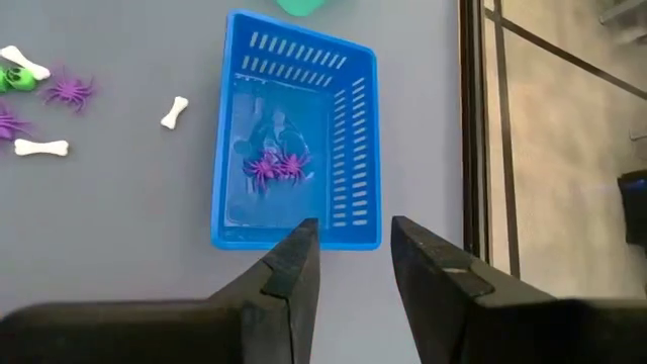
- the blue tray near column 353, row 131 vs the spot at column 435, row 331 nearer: the spot at column 435, row 331
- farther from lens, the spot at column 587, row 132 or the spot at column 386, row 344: the spot at column 587, row 132
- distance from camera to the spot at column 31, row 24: 21 centimetres
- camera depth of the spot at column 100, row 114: 22 centimetres
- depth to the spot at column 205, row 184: 24 centimetres
